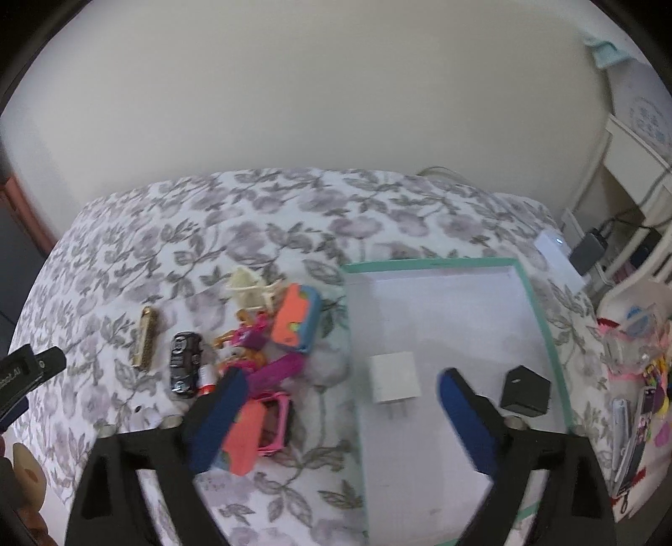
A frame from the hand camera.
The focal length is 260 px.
Range to point (285, 154)?
1) 17.4 inches 2) 29.0 inches
1
Length of the straight line joining point (489, 125) and point (285, 154)?
1) 11.1 inches 2) 15.6 inches
2
what is distance of point (413, 347) to the camera
1) 4.8 inches 2) 14.5 inches 3) 6.9 inches 4) 10.0 inches
4
How far is point (350, 107) located from point (413, 347)?
1) 15.6 inches 2) 28.7 inches
1
I'd like to know which is nearer the camera: point (489, 125) or point (288, 482).
1) point (288, 482) 2) point (489, 125)
1
